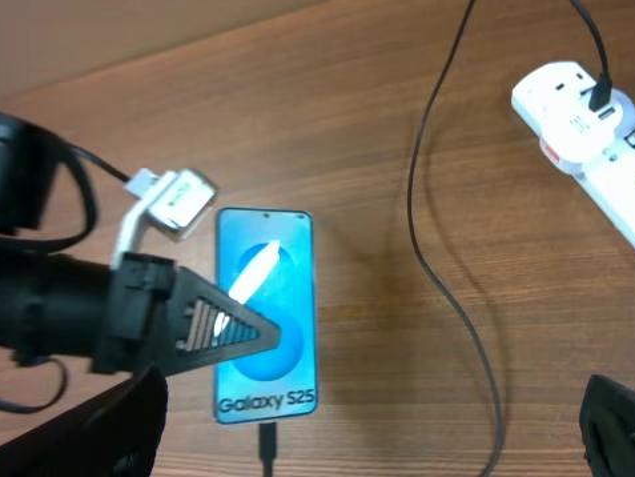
Operator: Project the fingertip-to-phone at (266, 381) vector onto the approach axis: how long is it in cm? Tell me briefly.
Robot: I'd say 14.4 cm.
Operator: Does the phone lie left or right of the jaws? Tell me briefly.
Robot: Left, that's it.
